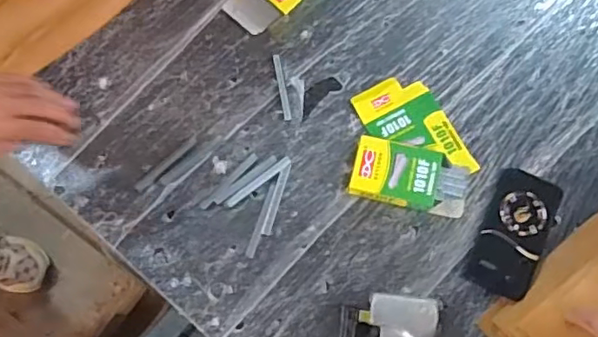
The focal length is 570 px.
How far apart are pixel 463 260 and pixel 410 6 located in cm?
37.6

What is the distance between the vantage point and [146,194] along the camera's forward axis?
761 mm

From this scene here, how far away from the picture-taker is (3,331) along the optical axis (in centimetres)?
124.5

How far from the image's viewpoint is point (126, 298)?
127.3cm

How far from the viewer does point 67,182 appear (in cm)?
76.2

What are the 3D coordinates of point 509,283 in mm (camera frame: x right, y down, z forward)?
(268, 146, 721)

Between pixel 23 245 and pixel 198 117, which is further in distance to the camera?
pixel 23 245

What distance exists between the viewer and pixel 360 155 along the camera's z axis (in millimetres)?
744

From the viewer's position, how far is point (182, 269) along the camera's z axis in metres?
0.736

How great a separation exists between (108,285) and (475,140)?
0.867m

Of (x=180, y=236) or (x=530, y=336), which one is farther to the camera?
(x=180, y=236)

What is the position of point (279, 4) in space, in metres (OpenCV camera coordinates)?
(-0.028, -0.234, 0.810)

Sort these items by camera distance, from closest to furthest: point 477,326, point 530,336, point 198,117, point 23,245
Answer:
point 530,336
point 477,326
point 198,117
point 23,245

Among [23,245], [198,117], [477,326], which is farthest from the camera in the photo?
[23,245]

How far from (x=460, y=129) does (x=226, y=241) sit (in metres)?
0.357

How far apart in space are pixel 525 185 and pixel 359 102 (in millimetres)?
247

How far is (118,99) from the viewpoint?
79.5cm

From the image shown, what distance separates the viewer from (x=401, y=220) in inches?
29.58

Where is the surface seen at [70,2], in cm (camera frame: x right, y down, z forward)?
(-29.8, -21.7, 74.1)

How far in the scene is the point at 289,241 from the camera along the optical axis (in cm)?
74.4

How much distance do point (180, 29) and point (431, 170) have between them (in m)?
0.413

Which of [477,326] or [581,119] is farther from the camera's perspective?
[581,119]

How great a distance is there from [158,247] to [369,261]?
276 mm
